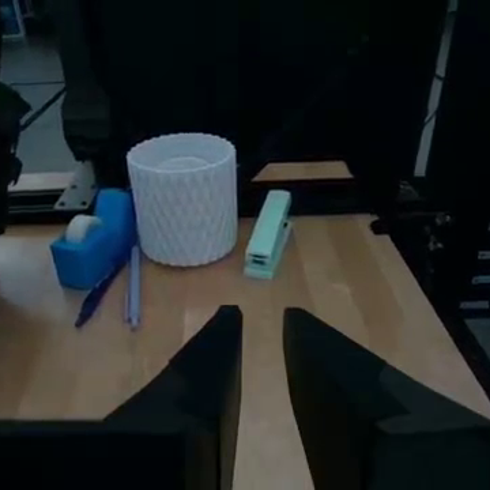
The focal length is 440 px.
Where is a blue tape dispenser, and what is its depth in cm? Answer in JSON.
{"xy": [94, 244], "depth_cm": 47.0}
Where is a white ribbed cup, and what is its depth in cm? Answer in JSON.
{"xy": [193, 225], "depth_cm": 47.6}
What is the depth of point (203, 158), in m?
0.515
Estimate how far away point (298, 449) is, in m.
0.319
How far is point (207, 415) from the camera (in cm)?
5.8
